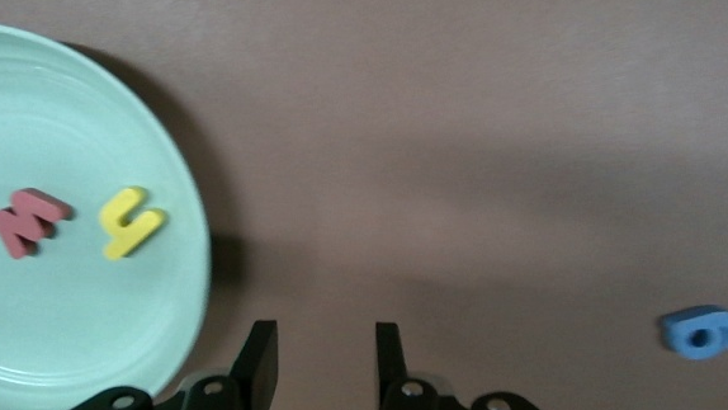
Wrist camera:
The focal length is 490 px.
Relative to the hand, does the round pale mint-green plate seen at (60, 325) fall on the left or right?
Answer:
Left
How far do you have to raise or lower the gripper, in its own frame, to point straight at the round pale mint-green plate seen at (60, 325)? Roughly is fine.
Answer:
0.02 m down
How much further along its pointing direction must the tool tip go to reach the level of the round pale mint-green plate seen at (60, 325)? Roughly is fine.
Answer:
About 0.09 m
